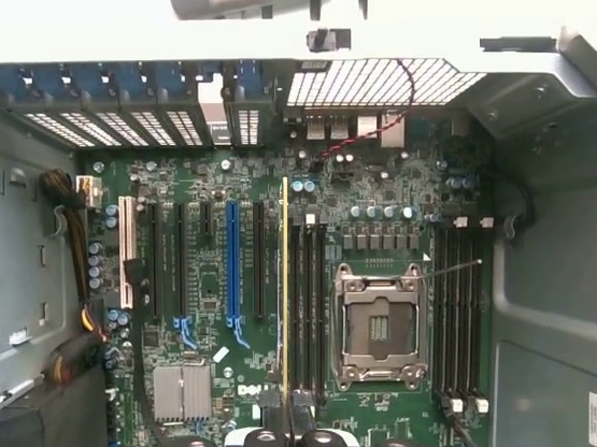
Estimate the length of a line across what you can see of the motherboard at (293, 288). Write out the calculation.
True span ≈ 32.3 cm
Edge pixels: (91, 291), (489, 287)
Span in the image = √((489 - 91)² + (291 - 287)²) = 398 px
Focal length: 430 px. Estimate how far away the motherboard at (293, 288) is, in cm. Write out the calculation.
Distance = focal length · true span / span in the image = 430 · 32.3 / 398 = 34.9 cm
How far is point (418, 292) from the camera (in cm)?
33.9
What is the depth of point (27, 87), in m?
0.221
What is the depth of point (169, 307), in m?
0.342
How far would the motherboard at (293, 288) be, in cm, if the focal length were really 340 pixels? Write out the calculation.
Distance = focal length · true span / span in the image = 340 · 32.3 / 398 = 27.6 cm
